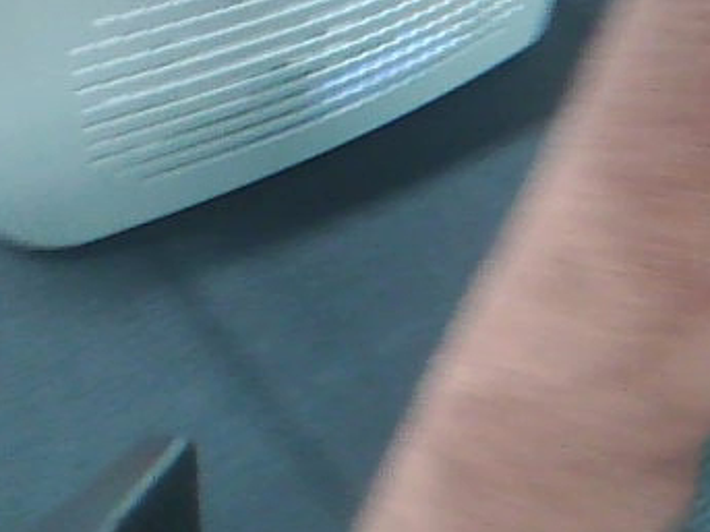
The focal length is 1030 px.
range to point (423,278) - 18.5 inches
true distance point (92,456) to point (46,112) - 5.2 inches
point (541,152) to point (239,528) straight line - 9.6 inches
